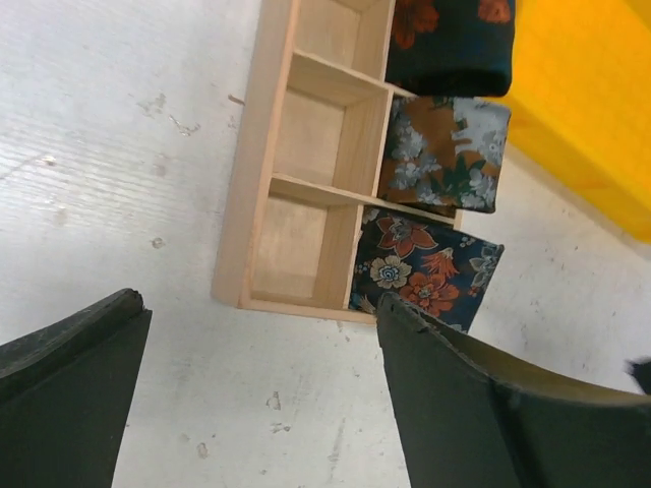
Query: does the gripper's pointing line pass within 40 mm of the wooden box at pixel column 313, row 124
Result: nope
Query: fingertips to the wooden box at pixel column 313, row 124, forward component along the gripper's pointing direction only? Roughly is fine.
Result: about 192 mm
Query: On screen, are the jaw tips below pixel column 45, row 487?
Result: nope
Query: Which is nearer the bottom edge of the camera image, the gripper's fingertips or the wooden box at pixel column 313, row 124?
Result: the gripper's fingertips
